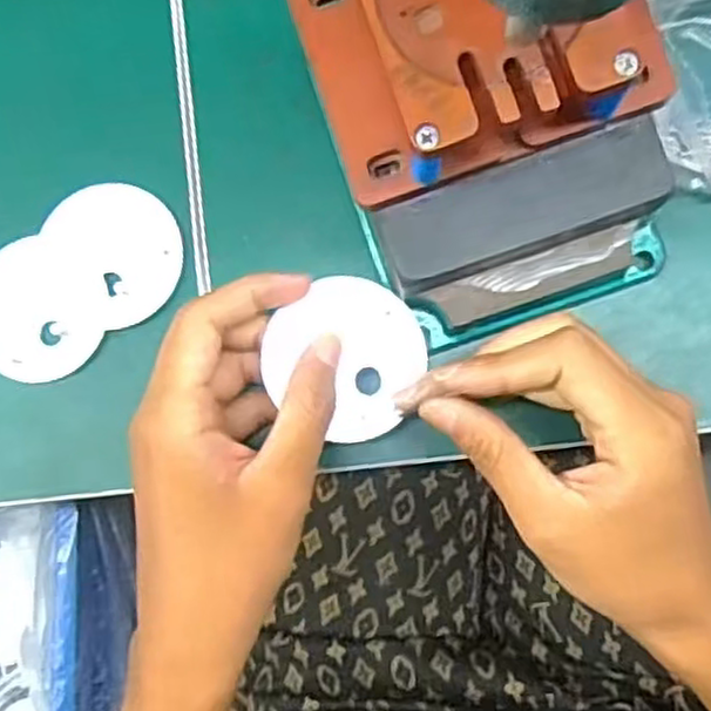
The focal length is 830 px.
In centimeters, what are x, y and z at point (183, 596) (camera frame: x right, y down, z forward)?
(-6.0, 8.4, 28.4)

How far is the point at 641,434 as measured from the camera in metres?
0.269

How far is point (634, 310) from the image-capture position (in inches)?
13.60

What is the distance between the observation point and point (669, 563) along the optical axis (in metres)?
0.279

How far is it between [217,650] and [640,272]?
0.711 ft

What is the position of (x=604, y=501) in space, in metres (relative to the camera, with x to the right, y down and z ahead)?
(0.082, 0.048, 0.279)

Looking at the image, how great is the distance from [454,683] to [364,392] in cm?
20.7

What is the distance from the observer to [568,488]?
11.36 inches

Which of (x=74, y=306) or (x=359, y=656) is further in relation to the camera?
(x=359, y=656)

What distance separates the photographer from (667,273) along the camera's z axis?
34.6 centimetres

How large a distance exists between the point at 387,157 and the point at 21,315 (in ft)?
0.581

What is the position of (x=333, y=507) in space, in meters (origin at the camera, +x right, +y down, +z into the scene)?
(-0.013, 0.085, 0.464)

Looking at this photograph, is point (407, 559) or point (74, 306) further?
point (407, 559)

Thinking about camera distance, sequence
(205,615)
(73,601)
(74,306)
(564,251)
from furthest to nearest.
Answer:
(73,601) > (74,306) > (564,251) > (205,615)

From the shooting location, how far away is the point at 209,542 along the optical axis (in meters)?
0.281

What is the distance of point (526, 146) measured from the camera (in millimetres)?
286

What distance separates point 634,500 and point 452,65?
149 mm

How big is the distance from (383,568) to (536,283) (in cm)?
21.1

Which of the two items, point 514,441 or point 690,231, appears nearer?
point 514,441

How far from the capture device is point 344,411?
0.319 meters

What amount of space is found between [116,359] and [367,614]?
8.11 inches

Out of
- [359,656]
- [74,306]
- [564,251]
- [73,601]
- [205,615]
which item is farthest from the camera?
[73,601]

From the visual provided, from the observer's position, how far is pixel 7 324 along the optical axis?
1.166ft
